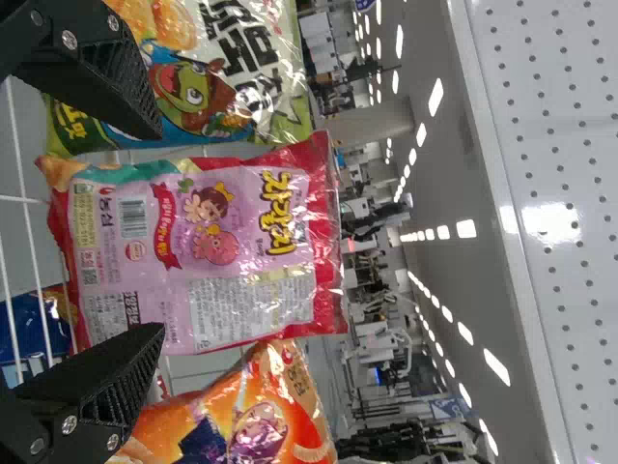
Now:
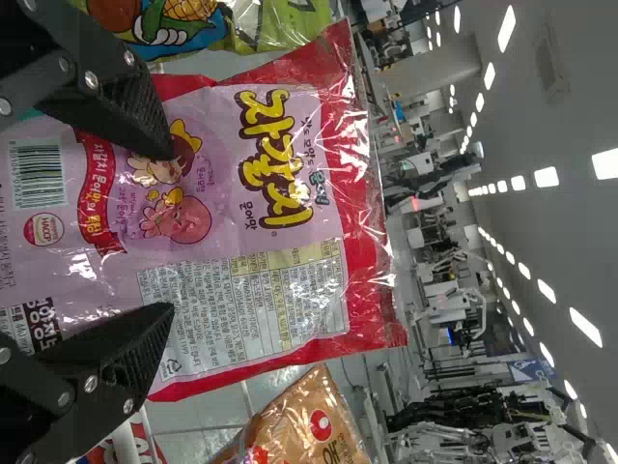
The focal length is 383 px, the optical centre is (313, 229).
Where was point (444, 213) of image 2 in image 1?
[377, 256]
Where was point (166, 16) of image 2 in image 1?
[222, 125]
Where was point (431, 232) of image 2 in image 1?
[364, 273]
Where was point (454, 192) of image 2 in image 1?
[387, 237]
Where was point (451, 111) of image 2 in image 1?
[387, 162]
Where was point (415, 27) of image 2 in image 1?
[359, 84]
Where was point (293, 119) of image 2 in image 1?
[292, 191]
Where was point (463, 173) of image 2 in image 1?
[394, 220]
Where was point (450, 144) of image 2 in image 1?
[385, 192]
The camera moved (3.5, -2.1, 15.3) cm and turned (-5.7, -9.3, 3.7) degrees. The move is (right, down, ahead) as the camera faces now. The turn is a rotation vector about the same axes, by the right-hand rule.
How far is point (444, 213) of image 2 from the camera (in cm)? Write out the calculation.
Same point in image 1: (377, 256)
Lens distortion: small
Without the rotation = (377, 256) rotated by (5.7, 9.3, -3.7) degrees = (444, 212)
Shift in y = 212 - 213 = -1 px, too small to triangulate
Estimated depth ≈ 687.3 cm
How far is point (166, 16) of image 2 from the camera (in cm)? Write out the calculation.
Same point in image 1: (222, 125)
Lens distortion: small
Without the rotation = (222, 125) rotated by (5.7, 9.3, -3.7) degrees = (276, 90)
Shift in x = 276 - 166 = 110 px
Pixels from centre = 276 - 313 = -37 px
Depth = (focal length × move right - pixels from centre × move ahead) / shift = (383 × 3.5 - (-37) × 15.3) / 110 = (1340.5 - (-566.1)) / 110 = 1906.6 / 110 = 17.3 cm
